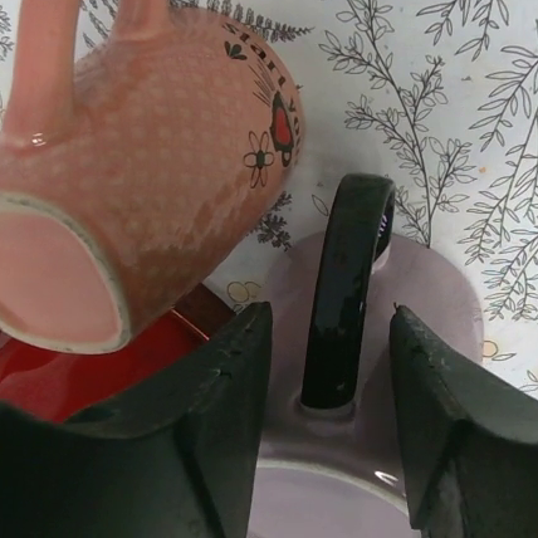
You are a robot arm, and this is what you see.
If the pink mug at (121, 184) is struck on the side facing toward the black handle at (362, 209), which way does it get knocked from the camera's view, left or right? left
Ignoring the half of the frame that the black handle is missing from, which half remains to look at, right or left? right
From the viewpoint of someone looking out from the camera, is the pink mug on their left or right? left
